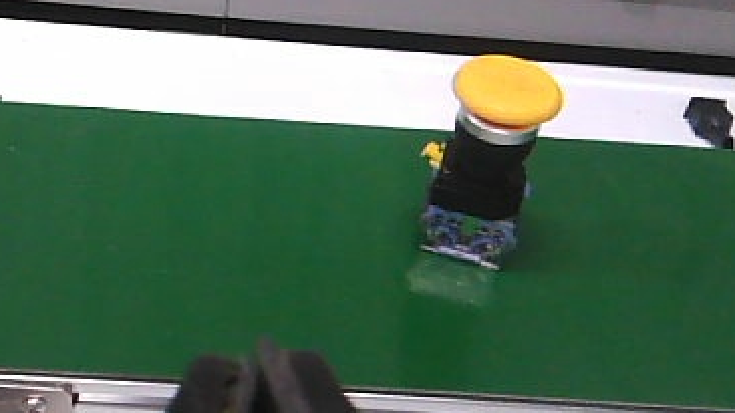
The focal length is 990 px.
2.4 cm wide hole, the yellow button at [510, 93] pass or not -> no
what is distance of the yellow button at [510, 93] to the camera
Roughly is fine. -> about 14 in
